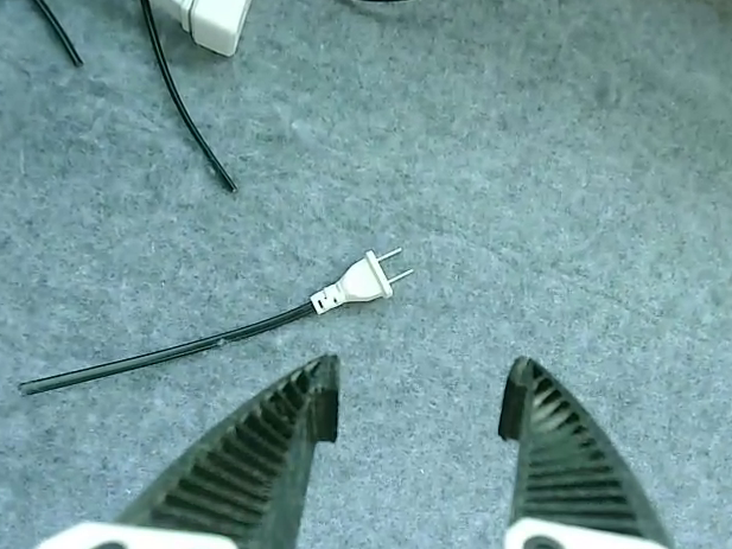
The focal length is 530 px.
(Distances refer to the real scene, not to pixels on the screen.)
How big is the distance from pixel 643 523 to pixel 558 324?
22.8 centimetres

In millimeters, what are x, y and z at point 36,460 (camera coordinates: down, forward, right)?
(81, 237, -144)

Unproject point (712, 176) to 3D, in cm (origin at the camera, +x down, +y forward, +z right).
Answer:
(-6.1, 32.7, 21.5)

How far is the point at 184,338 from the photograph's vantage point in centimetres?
25.4

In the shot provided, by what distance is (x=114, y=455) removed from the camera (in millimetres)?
243

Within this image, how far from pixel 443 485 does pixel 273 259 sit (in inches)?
5.68

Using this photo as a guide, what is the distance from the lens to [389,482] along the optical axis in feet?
0.88

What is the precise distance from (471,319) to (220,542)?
224 millimetres

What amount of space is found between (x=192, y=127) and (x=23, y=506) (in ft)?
0.61

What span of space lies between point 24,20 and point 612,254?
32.5cm

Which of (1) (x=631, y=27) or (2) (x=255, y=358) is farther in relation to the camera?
(1) (x=631, y=27)

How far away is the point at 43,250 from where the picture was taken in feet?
0.81

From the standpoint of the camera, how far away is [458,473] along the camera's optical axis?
0.28m

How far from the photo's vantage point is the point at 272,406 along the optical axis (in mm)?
109

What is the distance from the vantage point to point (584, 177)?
307mm

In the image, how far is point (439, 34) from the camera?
294 millimetres

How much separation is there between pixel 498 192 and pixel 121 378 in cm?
21.2

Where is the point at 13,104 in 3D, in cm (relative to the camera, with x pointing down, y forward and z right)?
(-7.7, 24.8, -16.1)

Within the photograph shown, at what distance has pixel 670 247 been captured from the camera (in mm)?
316
